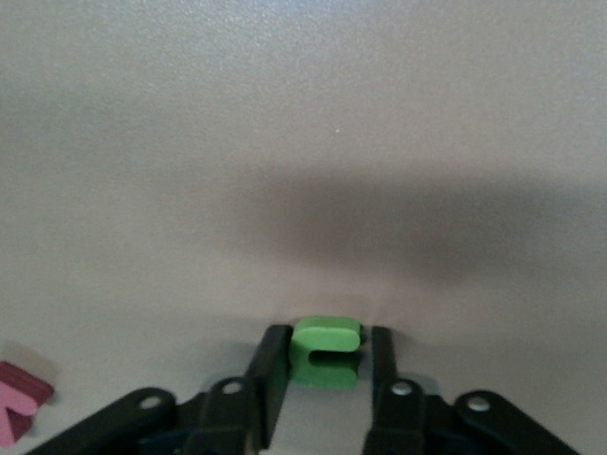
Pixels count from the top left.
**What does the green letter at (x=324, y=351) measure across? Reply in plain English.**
About 1.0 inches across.

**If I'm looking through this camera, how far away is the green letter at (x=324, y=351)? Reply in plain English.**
6.2 inches or so.

